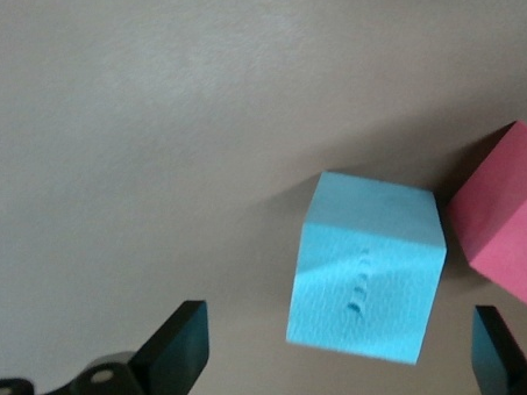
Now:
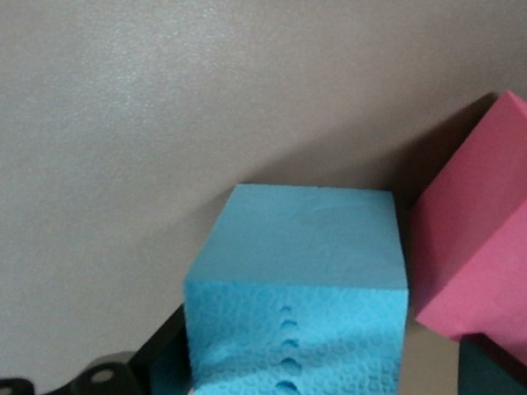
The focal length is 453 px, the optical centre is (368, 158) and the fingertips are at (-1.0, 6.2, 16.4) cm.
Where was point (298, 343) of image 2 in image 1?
[367, 277]
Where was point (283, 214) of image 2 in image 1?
[360, 194]
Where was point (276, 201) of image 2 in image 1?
[353, 185]
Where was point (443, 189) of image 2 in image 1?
[475, 185]
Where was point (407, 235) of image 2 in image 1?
[445, 220]
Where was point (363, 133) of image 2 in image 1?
[414, 143]
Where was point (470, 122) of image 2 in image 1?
[493, 142]
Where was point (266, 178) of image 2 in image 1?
[344, 170]
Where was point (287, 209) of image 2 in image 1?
[362, 191]
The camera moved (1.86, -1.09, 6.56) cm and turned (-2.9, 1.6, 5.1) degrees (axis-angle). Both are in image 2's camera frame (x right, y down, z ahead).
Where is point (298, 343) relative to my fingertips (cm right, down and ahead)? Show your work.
In image 1: (367, 277)
Lens distortion: small
Corrected for the turn = (367, 277) rotated by (2.9, -1.6, -5.1) degrees = (364, 253)
Parallax in y = 253 - 343 = -90 px
Pixels from centre = 253 - 158 = 95 px
Depth = (focal length * move down - pixels from centre * move ahead) / parallax = (453 * (-1.09) - 95 * 6.56) / (-90) = (-493.77 - 623.2) / (-90) = -1116.97 / (-90) = 12.4 cm
Right of the camera = (x - centre x) * depth / focal length = (298 - 368) * 12.4 / 453 = -1.9 cm
Down from the camera = (y - centre y) * depth / focal length = (343 - 158) * 12.4 / 453 = 5.1 cm
From the fingertips = (right, down, depth) - fingertips = (-1.9, 5.1, 12.4) - (-1.0, 6.2, 16.4) = (-0.9, -1.1, -4.0) cm
Between the fingers? maybe
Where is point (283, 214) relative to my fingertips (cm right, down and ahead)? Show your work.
In image 1: (360, 194)
Lens distortion: small
Corrected for the turn = (360, 194) rotated by (2.9, -1.6, -5.1) degrees = (350, 172)
Parallax in x = 350 - 283 = 67 px
Pixels from centre = 350 - 368 = -18 px
Depth = (focal length * move right - pixels from centre * move ahead) / parallax = (453 * 1.86 - (-18) * 6.56) / 67 = (842.58 - (-118.08)) / 67 = 960.66 / 67 = 14.3 cm
Right of the camera = (x - centre x) * depth / focal length = (283 - 368) * 14.3 / 453 = -2.7 cm
Down from the camera = (y - centre y) * depth / focal length = (214 - 158) * 14.3 / 453 = 1.8 cm
From the fingertips = (right, down, depth) - fingertips = (-2.7, 1.8, 14.3) - (-1.0, 6.2, 16.4) = (-1.7, -4.4, -2.1) cm
Between the fingers? no
